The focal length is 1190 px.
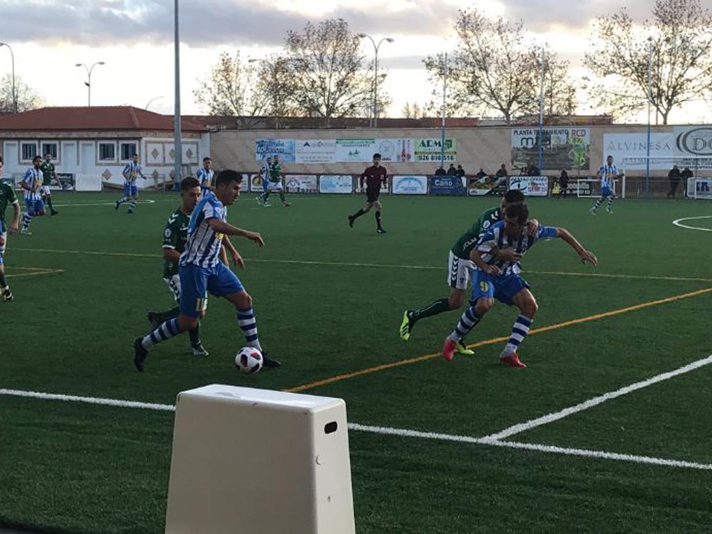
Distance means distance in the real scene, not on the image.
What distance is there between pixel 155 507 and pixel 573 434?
3.14 metres

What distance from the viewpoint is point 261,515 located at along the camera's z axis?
498 cm

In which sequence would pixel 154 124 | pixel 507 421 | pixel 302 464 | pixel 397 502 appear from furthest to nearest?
pixel 154 124 > pixel 507 421 > pixel 397 502 > pixel 302 464

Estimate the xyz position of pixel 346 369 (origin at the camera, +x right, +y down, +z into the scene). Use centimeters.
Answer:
(-9, 93, 1078)

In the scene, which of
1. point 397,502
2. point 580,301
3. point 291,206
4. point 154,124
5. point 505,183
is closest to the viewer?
point 397,502

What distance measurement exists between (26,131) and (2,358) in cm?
6540

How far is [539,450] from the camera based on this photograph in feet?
25.4

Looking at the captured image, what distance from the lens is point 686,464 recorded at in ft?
24.2

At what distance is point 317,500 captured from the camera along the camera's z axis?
15.9ft

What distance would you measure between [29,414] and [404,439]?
2.89 meters

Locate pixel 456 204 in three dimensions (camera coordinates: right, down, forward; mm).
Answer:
(4032, -2514, 47839)

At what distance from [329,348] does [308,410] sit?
7145 millimetres

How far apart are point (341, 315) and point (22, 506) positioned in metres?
8.21

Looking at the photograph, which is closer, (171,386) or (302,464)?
(302,464)

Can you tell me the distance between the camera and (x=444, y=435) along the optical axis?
8.18 m

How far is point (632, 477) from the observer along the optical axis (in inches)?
279

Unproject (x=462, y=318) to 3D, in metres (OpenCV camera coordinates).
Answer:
(1.01, 0.49, 11.23)

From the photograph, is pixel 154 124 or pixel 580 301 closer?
pixel 580 301

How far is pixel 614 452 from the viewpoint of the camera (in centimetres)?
768

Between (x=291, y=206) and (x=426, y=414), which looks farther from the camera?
(x=291, y=206)

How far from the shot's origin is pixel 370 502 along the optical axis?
659 centimetres

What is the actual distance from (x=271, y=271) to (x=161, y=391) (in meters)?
10.2

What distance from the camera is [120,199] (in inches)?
1724
